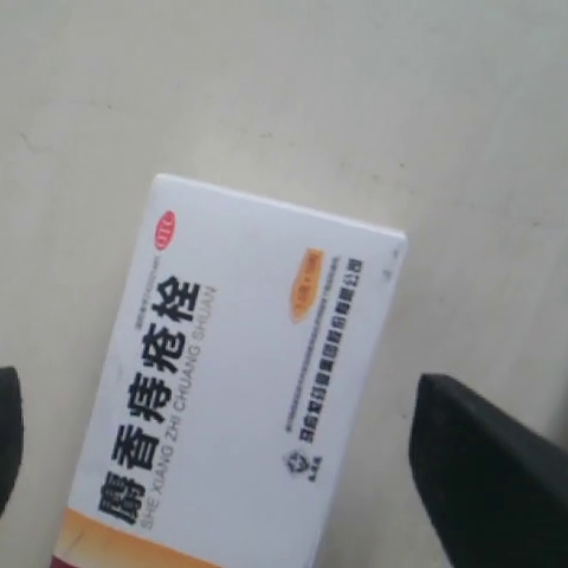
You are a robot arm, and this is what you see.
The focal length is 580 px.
Operator: how far sideways is the box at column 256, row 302 from the tool tip
Robot: Right 0.7 cm.
Operator: how far till the fingertips are even with the box
Robot: 2.1 cm.
Operator: End effector frame, image vertical: up or down toward the box?
Robot: Up.
